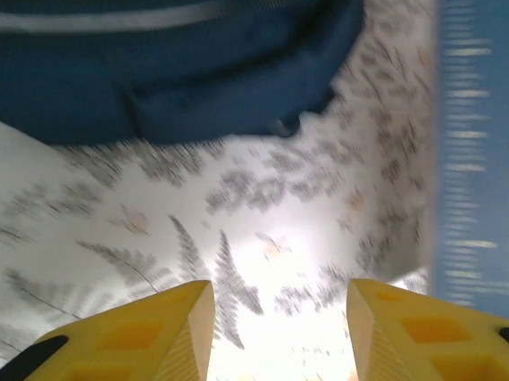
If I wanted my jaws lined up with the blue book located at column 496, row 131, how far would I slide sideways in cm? 8.9 cm right
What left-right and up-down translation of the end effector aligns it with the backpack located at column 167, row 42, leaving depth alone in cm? 4.6 cm left; 5.6 cm up
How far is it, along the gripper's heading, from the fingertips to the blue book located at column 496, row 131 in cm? 6.5 cm
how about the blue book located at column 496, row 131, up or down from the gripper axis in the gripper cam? up
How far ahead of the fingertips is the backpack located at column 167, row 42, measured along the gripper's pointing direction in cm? 7.9 cm
